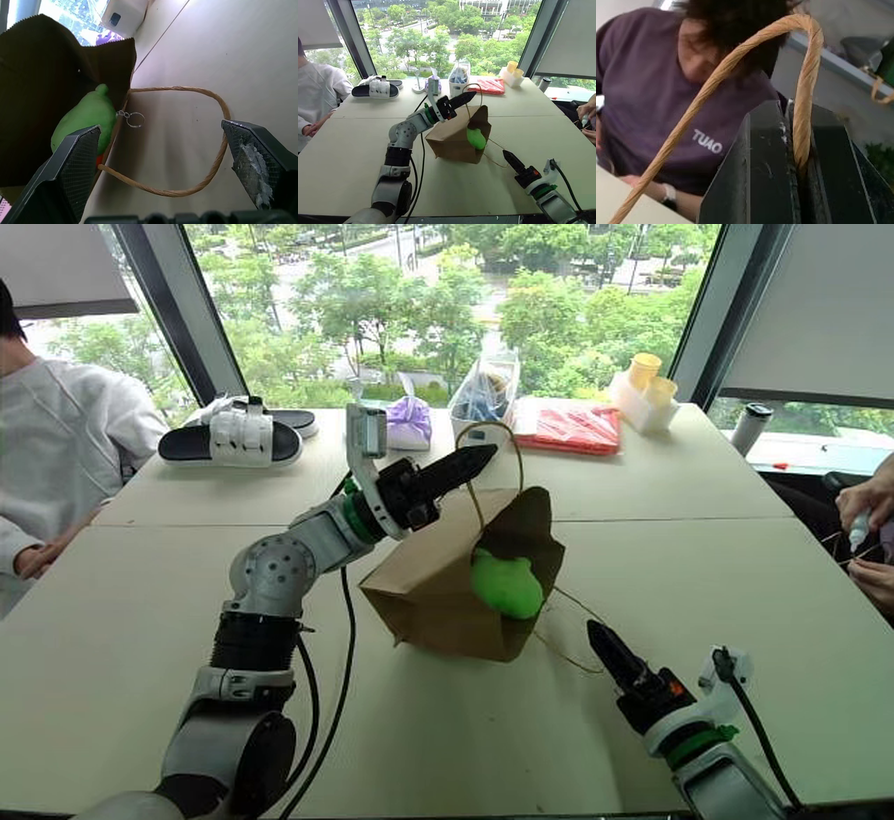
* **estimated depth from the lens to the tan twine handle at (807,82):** 0.081 meters
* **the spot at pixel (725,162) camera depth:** 0.076 meters
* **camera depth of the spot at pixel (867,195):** 0.071 meters
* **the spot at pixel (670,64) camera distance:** 0.894 meters
